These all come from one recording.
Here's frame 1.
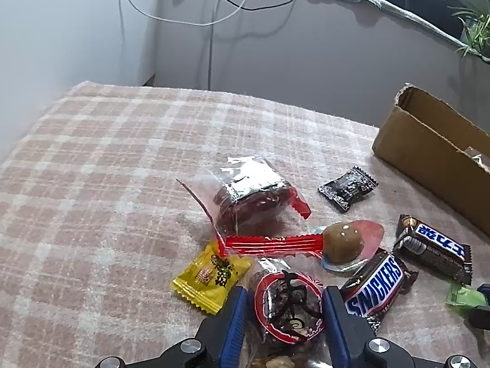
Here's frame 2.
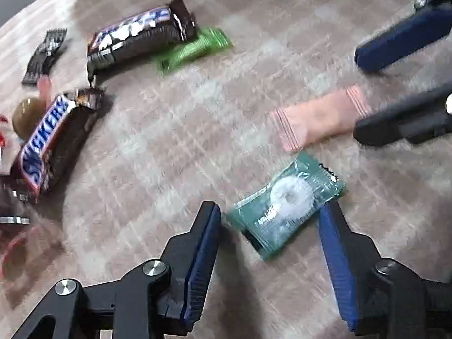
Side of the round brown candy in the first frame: right.
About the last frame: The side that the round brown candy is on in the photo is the left.
